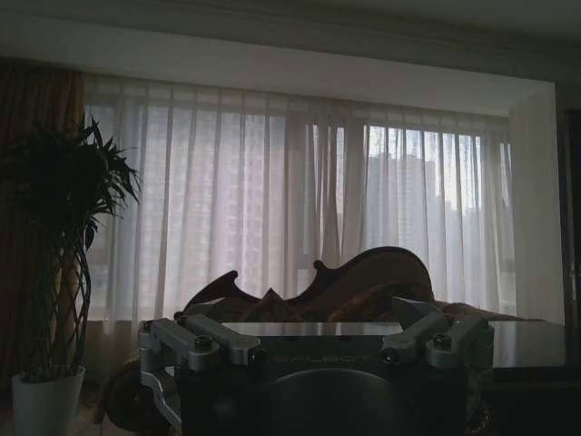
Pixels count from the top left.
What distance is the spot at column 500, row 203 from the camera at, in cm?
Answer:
329.0 cm
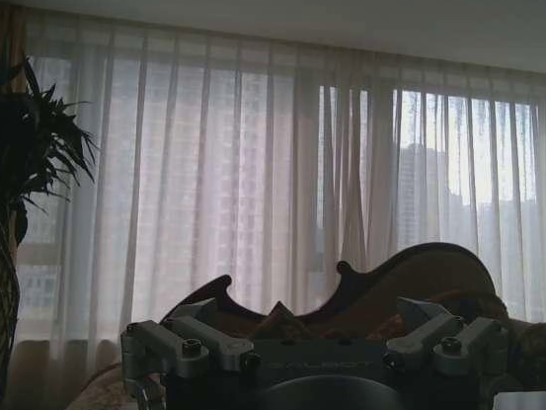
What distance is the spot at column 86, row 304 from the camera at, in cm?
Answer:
218.5 cm
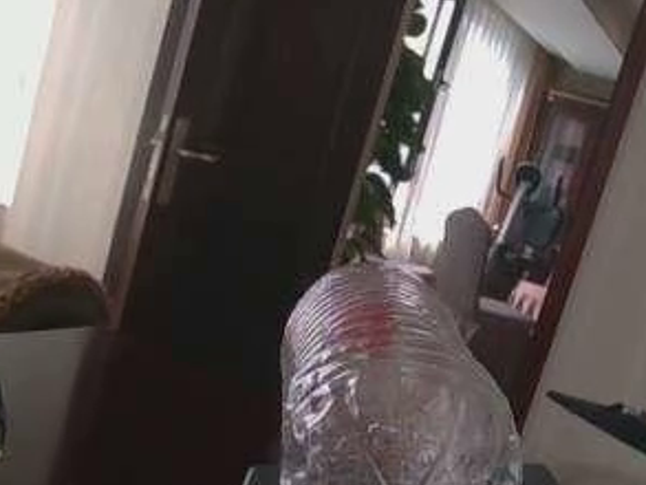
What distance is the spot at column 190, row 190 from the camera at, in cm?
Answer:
237.7 cm
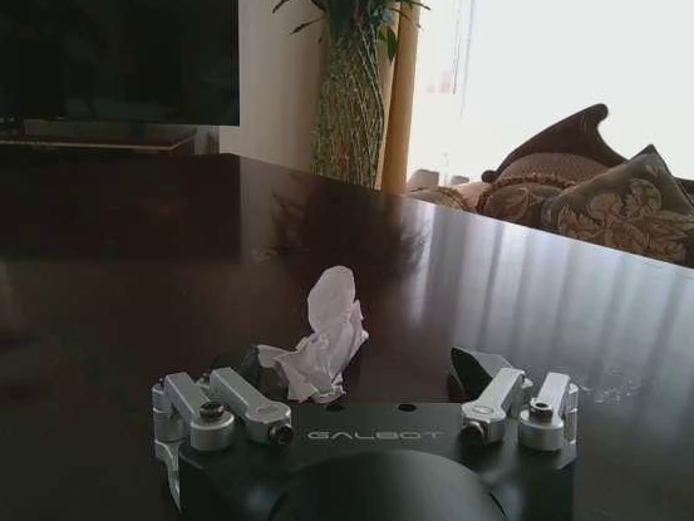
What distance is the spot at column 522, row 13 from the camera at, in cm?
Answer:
213.9 cm
